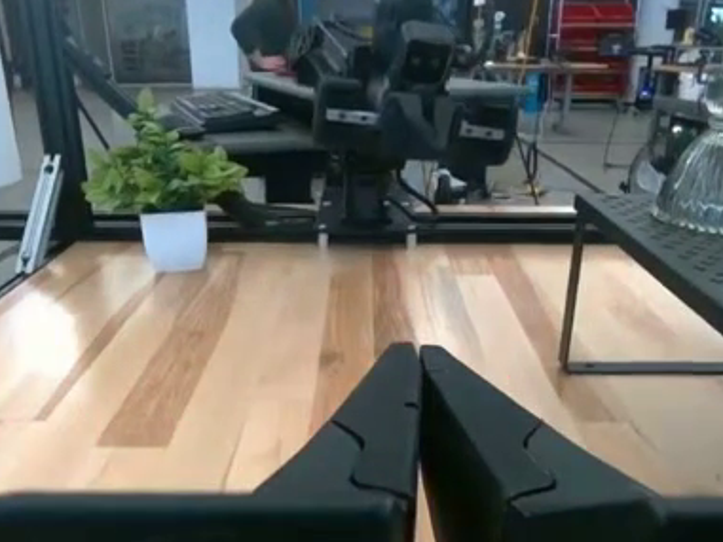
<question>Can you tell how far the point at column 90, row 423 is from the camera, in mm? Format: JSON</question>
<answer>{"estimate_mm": 403}</answer>
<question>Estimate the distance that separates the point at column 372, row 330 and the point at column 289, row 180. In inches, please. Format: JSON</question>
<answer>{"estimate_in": 22.7}</answer>
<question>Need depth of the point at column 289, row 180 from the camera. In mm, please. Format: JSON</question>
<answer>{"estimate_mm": 1058}</answer>
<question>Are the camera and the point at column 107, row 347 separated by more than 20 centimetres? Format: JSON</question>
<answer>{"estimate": true}</answer>
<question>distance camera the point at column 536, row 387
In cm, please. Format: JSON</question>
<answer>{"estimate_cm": 45.3}</answer>
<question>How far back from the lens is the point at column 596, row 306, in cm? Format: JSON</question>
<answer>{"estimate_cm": 58.6}</answer>
